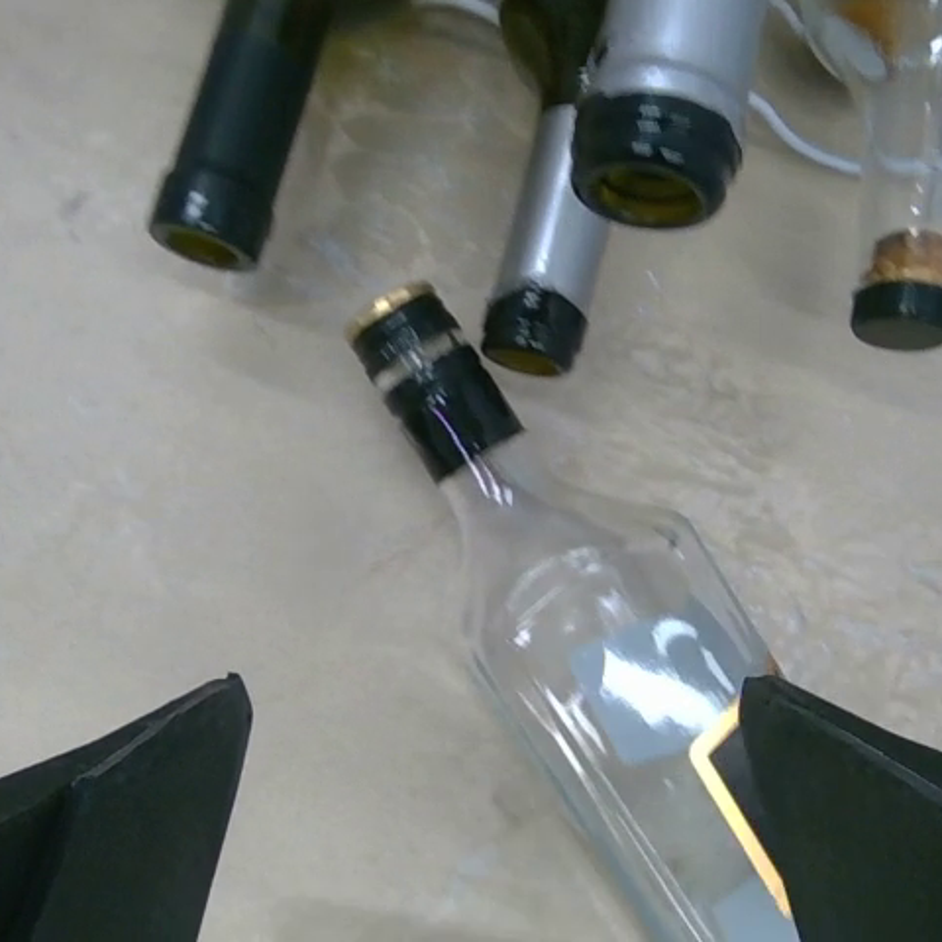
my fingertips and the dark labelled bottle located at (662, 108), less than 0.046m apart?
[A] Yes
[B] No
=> B
